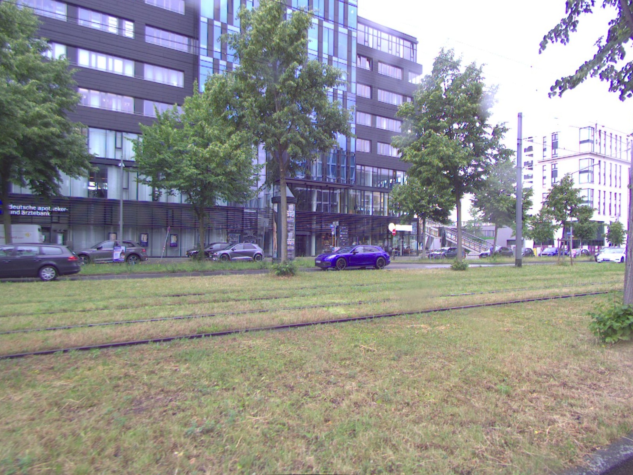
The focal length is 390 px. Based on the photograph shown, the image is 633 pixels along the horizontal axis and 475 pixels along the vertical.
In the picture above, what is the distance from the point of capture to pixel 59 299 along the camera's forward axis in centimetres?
877

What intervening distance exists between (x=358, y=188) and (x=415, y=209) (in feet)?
48.5

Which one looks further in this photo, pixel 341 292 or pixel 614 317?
pixel 341 292

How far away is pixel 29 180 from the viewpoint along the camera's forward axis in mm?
21005

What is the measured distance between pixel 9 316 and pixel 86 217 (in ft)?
100.0

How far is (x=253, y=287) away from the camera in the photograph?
11315 mm

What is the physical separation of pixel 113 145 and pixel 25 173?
55.5 ft

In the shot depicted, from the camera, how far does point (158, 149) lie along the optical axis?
22.6 metres

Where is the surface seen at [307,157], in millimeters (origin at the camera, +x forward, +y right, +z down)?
(14707, -349, -2905)

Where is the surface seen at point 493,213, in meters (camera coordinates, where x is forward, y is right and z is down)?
(40.66, 18.38, -2.37)

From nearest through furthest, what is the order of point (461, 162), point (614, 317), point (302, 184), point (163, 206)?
point (614, 317) → point (461, 162) → point (163, 206) → point (302, 184)

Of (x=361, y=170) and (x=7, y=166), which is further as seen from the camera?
(x=361, y=170)

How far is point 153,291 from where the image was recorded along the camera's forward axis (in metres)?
10.1

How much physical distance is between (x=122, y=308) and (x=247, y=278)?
637 cm

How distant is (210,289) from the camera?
417 inches

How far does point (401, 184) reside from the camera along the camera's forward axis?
3523 centimetres

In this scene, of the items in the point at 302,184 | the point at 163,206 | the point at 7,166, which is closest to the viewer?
the point at 7,166

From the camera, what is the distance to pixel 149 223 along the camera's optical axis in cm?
3598

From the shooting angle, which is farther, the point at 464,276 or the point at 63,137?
the point at 63,137

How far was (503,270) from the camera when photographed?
18640mm

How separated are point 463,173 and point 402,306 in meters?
14.6

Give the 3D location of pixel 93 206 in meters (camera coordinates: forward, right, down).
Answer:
(33.63, -19.36, -2.57)

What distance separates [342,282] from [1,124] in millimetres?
11016
